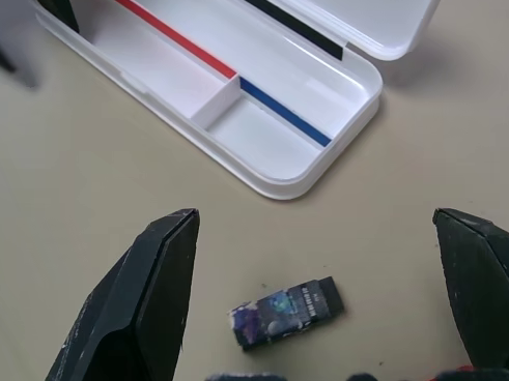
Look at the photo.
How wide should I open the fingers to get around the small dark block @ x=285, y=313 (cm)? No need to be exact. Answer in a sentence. The real width of the small dark block @ x=285, y=313 is roughly 2 centimeters.
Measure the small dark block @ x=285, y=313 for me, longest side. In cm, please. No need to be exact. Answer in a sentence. Physically, the small dark block @ x=285, y=313 is about 4 centimeters in length.
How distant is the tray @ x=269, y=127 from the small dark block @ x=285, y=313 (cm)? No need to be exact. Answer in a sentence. Going straight from the small dark block @ x=285, y=313 to the tray @ x=269, y=127 covers 9 centimeters.
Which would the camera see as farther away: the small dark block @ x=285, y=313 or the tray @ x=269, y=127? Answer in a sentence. Looking at the small dark block @ x=285, y=313 and the tray @ x=269, y=127, the one further back is the tray.
